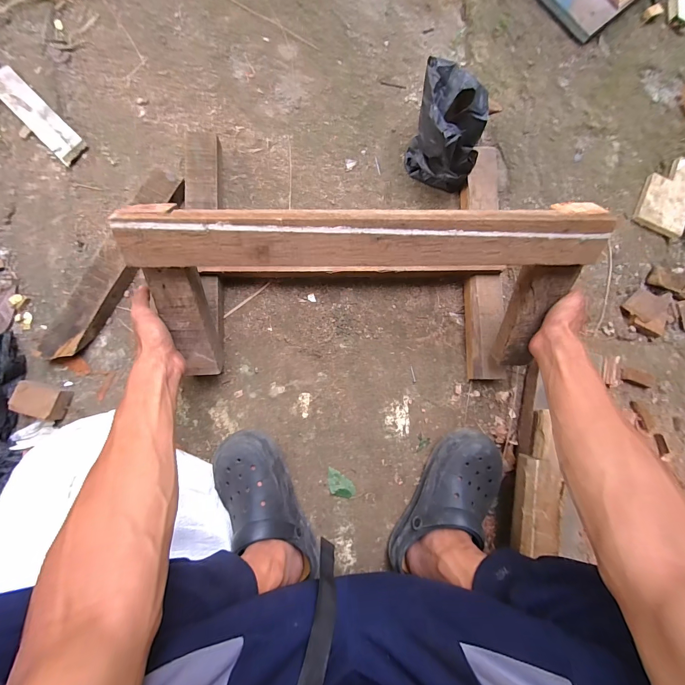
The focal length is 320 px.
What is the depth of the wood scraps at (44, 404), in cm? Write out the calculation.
Edge pixels: (12, 393), (68, 409)
Physical size ≈ 10.2 cm
Size in the image = √((68 − 12)² + (409 − 393)²) = 58 px
Distance from the camera = focal length × physical size / size in the image = 320 × 10.2 / 58 = 56.3 cm
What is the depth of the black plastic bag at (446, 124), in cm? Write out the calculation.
Edge pixels: (462, 67), (433, 188)
Physical size ≈ 22.9 cm
Size in the image = √((462 − 433)² + (188 − 67)²) = 124 px
Distance from the camera = focal length × physical size / size in the image = 320 × 22.9 / 124 = 59.1 cm
